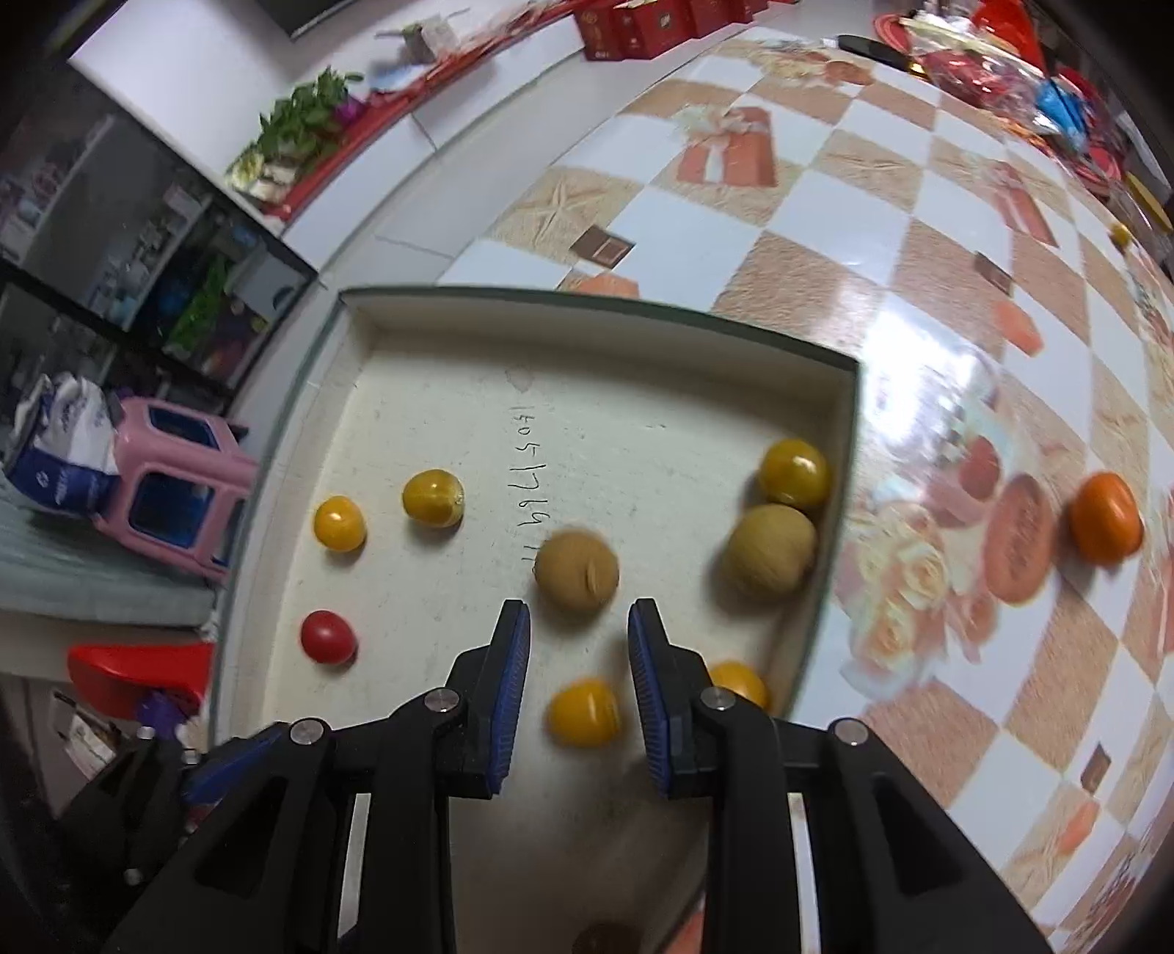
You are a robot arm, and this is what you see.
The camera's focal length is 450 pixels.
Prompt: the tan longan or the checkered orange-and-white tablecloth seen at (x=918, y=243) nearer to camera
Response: Between the tan longan and the checkered orange-and-white tablecloth, the one that comes first in depth is the tan longan.

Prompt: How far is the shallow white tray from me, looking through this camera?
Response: The estimated depth of the shallow white tray from the camera is 10.2 centimeters.

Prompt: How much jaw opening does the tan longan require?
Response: The true width of the tan longan is 2.6 centimeters.

